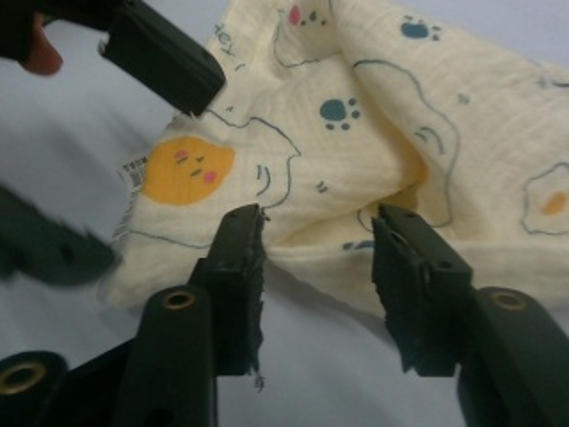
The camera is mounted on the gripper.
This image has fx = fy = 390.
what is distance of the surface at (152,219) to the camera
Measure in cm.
12.1 cm or so.
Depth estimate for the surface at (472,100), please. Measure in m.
About 0.115 m.
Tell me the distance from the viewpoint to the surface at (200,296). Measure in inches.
2.7 in, roughly.
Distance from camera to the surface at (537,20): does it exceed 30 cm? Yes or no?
No.
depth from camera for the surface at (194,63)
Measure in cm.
Looks like 13.1 cm.
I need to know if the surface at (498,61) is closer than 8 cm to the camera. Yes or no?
No.
